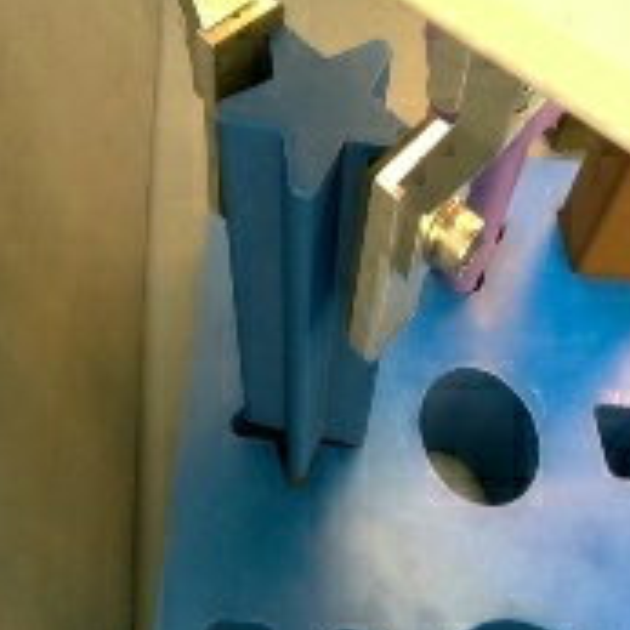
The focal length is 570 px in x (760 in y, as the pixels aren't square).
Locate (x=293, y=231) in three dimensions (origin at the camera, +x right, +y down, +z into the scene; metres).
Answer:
(-0.005, -0.013, 0.119)

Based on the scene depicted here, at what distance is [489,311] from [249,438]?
4.20 inches

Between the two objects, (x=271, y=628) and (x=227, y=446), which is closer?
(x=271, y=628)

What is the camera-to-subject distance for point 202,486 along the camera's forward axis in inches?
7.45

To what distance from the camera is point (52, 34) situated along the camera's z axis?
28.6 centimetres

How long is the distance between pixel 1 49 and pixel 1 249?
3.29 inches

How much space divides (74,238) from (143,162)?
0.080 meters

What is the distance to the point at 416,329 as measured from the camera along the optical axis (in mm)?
230

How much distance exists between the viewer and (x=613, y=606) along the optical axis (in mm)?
183

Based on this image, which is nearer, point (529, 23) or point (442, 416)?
point (529, 23)

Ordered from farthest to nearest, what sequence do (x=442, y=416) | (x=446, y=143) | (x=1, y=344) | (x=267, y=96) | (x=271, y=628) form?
(x=442, y=416), (x=1, y=344), (x=271, y=628), (x=267, y=96), (x=446, y=143)

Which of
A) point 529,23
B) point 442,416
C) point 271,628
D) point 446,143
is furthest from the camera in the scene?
point 442,416

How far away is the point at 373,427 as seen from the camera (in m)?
0.206

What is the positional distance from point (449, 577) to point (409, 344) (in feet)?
0.230

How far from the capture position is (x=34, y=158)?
0.806 ft

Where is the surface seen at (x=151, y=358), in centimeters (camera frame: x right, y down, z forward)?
(-7.8, 1.6, 26.7)

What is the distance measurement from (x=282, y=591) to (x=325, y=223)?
0.096 metres

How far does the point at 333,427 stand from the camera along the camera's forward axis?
186 millimetres

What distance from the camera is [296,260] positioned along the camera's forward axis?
124mm

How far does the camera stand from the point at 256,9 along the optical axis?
0.134m

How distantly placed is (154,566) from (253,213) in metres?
0.139

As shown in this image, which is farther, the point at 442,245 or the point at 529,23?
the point at 442,245

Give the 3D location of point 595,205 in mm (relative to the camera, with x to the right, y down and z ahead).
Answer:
(114, -33, 244)
